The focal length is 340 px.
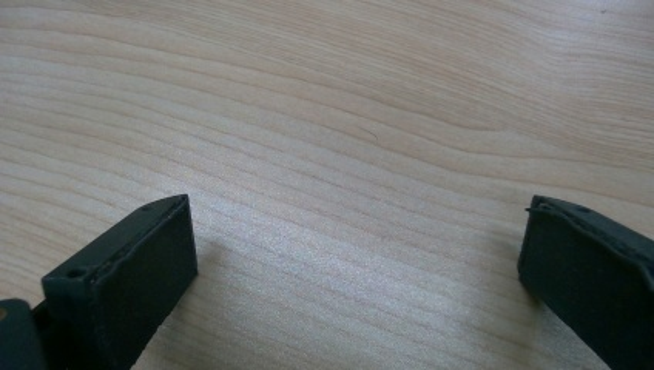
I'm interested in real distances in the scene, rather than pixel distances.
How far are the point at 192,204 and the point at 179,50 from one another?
2.78 inches

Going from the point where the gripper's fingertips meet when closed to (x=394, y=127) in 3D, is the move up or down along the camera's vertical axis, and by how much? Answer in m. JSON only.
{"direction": "up", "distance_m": 0.029}

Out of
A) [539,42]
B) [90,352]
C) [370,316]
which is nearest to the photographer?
[90,352]

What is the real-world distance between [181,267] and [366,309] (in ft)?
0.16

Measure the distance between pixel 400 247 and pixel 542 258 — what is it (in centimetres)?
3.6

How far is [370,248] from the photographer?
0.10 meters

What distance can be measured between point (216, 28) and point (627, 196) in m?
0.16

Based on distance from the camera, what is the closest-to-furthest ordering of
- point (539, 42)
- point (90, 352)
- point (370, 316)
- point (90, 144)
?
point (90, 352), point (370, 316), point (90, 144), point (539, 42)

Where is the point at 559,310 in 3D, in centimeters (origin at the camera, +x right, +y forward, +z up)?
(5.1, 7.3, -2.7)

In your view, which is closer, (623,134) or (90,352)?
(90,352)

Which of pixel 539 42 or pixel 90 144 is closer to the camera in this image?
pixel 90 144

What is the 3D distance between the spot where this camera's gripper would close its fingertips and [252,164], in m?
0.04

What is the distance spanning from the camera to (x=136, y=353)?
0.215 ft

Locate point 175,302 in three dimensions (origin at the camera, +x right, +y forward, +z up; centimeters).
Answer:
(-3.6, 8.0, -2.8)

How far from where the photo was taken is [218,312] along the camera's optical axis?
0.301 feet

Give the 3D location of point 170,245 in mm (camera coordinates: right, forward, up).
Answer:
(-35, 76, -14)

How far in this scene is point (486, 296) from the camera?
3.67 inches

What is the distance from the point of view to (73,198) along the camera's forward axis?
107 millimetres

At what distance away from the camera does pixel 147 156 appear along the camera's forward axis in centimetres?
11.4

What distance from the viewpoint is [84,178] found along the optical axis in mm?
110

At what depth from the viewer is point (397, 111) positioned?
0.12m

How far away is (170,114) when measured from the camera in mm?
121

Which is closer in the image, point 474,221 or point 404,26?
point 474,221

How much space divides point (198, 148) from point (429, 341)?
0.307ft

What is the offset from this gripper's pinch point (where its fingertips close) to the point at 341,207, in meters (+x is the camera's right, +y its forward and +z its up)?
(-0.004, -0.007, 0.001)

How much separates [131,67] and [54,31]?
4.3 centimetres

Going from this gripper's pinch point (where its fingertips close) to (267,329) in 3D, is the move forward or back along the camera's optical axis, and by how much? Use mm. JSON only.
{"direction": "back", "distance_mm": 23}
